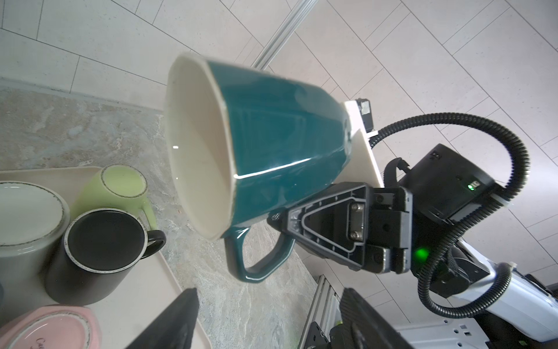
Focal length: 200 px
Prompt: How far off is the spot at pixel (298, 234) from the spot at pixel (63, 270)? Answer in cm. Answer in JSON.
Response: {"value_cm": 25.4}

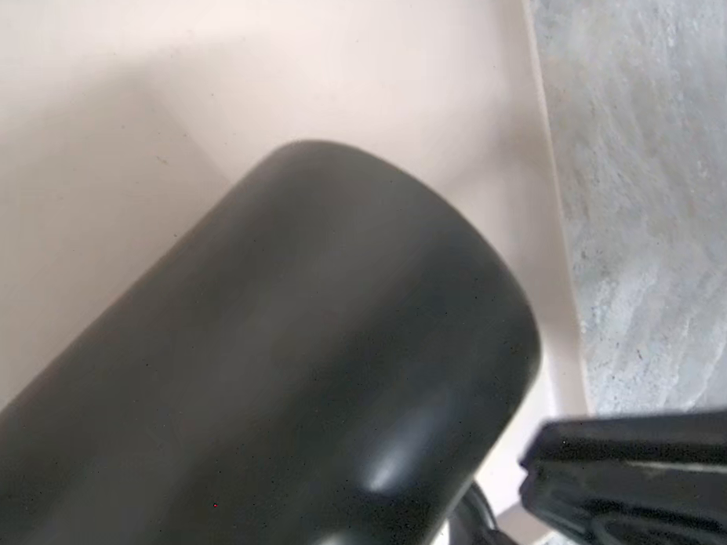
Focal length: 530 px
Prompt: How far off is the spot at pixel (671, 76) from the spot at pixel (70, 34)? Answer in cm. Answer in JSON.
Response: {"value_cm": 28.6}

